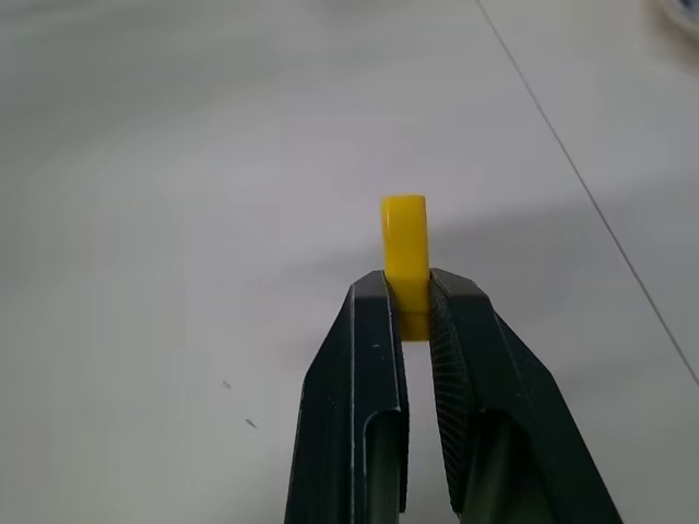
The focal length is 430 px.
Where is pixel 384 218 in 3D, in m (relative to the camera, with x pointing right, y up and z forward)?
(0.009, 0.009, 0.092)

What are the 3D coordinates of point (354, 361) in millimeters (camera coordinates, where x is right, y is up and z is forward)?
(2, -15, 66)

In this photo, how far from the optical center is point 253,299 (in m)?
0.212

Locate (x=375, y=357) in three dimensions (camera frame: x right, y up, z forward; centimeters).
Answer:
(0.5, -1.5, 6.6)

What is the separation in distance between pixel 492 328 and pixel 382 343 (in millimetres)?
18

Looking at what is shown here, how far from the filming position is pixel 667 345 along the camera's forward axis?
0.746ft

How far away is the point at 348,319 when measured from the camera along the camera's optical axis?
77 millimetres

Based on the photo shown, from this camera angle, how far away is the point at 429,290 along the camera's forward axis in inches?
3.57

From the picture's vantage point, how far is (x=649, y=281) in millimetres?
244

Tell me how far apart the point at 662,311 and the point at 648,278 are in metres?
0.020

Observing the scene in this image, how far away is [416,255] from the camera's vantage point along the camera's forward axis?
0.298ft

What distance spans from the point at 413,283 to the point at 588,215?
0.219m

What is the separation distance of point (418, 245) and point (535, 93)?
10.77 inches

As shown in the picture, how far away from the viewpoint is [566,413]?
0.062 metres

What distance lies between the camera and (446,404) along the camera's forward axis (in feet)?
0.238

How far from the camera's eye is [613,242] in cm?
25.3
